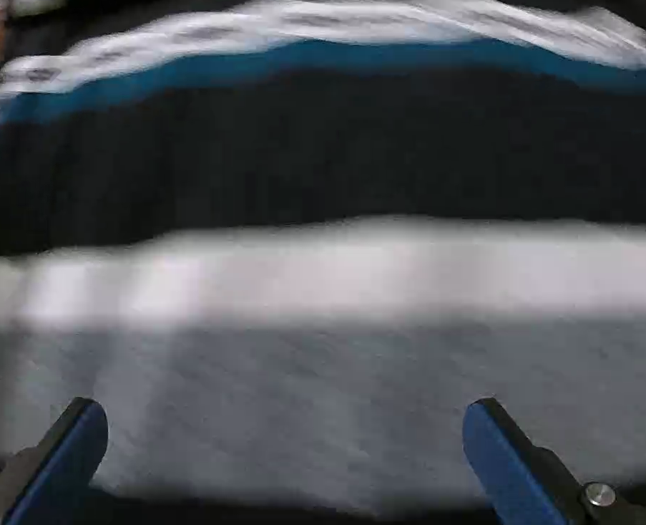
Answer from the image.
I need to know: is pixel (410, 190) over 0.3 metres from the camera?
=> no
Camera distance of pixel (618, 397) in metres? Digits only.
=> 0.141
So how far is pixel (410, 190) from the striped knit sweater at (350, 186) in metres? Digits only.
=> 0.022
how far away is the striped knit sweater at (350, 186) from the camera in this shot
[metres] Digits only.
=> 0.159
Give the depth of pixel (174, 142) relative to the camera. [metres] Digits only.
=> 0.170
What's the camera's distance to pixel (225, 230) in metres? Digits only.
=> 0.162
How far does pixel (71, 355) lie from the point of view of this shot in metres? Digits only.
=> 0.157
